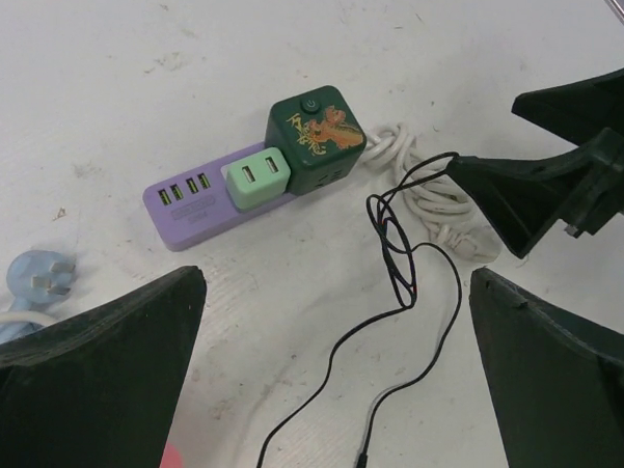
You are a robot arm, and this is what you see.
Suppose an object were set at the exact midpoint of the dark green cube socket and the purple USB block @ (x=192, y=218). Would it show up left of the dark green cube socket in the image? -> yes
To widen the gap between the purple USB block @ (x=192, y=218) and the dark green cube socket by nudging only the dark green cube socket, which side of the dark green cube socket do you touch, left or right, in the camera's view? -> left
